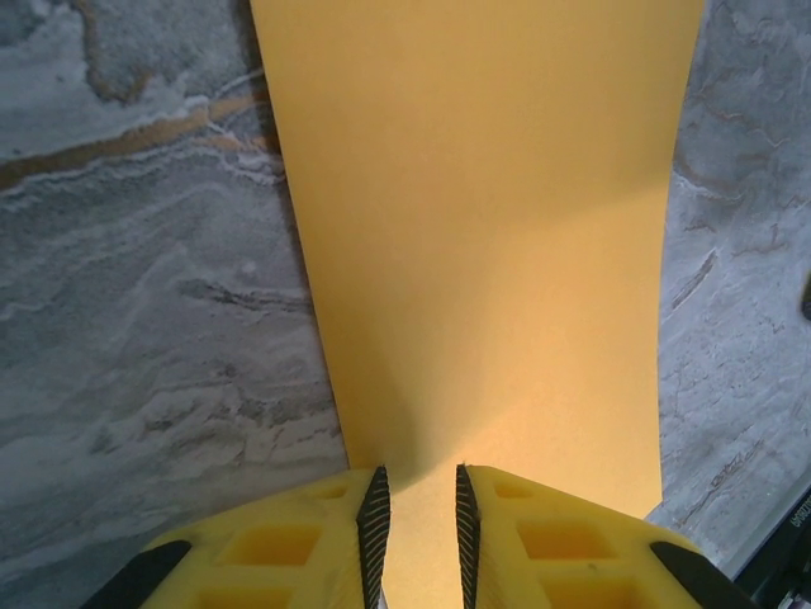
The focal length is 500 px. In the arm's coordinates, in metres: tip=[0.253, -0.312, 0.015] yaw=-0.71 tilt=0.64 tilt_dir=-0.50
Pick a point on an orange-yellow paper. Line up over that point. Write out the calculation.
Orange-yellow paper: pixel (477, 146)
Spot straight below the gripper: (405, 480)
Error right in the image ≈ 0.013 m
Error up in the image ≈ 0.061 m
Image right, in the arm's axes = (cos(yaw), sin(yaw)) = (cos(-0.71), sin(-0.71)) = (0.758, -0.652)
Image up, in the arm's axes = (-sin(yaw), cos(yaw)) = (0.652, 0.758)
Move = error right × image right + error up × image up = 0.013 × (0.758, -0.652) + 0.061 × (0.652, 0.758) = (0.050, 0.038) m
Target = tip + move = (0.253, -0.312) + (0.050, 0.038) = (0.303, -0.274) m
Distance to move = √(0.050² + 0.038²) = 0.063 m
Lined up to begin with (within 0.02 m)? 0.063 ≥ 0.02, so no
